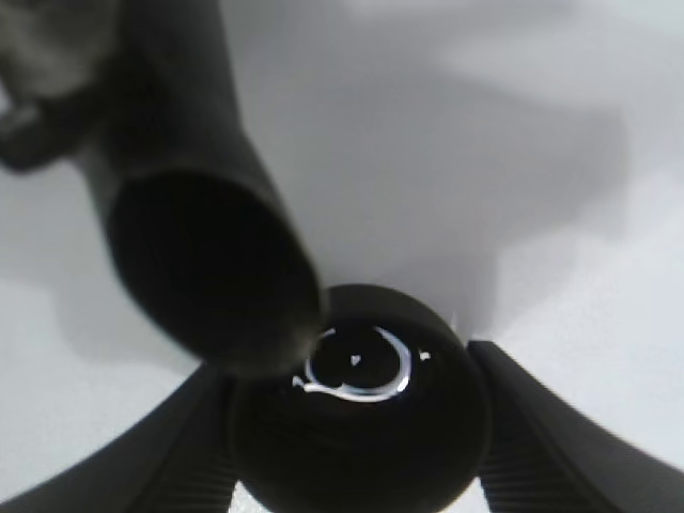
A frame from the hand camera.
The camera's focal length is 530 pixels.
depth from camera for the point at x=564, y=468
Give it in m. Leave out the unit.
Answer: 0.072
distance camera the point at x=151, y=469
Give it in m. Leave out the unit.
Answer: 0.073
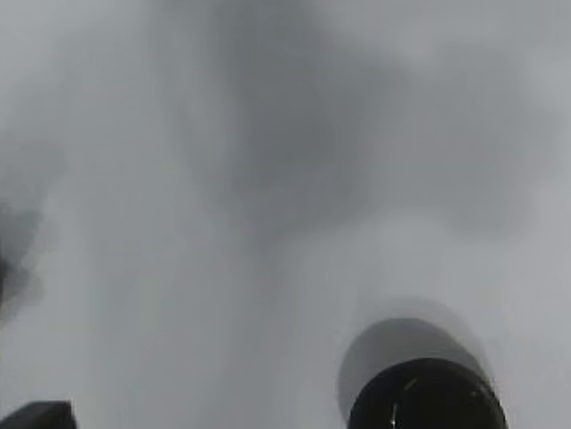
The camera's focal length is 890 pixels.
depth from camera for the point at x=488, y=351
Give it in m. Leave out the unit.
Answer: 0.306
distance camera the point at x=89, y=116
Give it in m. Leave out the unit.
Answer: 0.347
